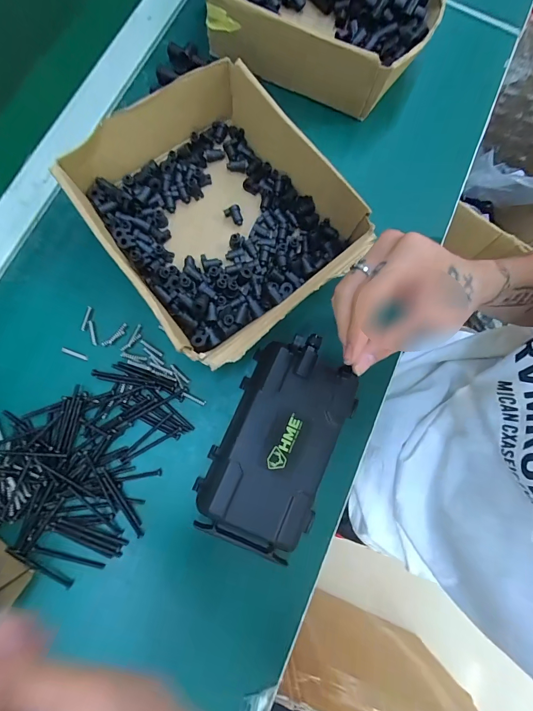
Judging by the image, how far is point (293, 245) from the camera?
0.353 meters

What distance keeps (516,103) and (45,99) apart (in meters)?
1.412

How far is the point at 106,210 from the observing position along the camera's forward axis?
34.2cm

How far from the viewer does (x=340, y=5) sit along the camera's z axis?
16.40 inches

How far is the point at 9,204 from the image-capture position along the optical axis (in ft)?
1.168

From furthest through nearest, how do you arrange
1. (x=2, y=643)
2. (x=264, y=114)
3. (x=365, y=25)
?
(x=365, y=25)
(x=264, y=114)
(x=2, y=643)

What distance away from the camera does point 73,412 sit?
316 mm

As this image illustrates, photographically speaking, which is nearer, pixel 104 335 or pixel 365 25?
pixel 104 335

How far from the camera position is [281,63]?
0.376 meters

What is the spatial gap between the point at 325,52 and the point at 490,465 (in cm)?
43.9

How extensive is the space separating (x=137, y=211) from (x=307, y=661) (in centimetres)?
70.9

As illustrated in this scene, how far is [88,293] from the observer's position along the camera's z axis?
340 mm

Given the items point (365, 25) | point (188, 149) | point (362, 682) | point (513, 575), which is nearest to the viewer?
point (513, 575)

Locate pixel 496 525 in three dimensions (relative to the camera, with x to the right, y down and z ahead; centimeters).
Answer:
(20.4, 15.1, 31.3)

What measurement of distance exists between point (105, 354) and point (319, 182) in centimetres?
26.6

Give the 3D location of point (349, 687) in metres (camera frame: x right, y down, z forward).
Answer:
(0.130, 0.522, 0.557)

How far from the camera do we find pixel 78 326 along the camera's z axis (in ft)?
1.109

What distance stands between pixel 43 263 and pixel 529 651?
52.7 cm

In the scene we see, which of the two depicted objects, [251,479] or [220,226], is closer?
[251,479]

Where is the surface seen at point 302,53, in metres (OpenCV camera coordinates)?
(0.037, -0.311, 0.355)

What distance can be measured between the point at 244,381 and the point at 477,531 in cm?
25.5

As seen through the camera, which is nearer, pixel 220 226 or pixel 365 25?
pixel 220 226

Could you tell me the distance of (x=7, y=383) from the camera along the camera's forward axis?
1.072 ft
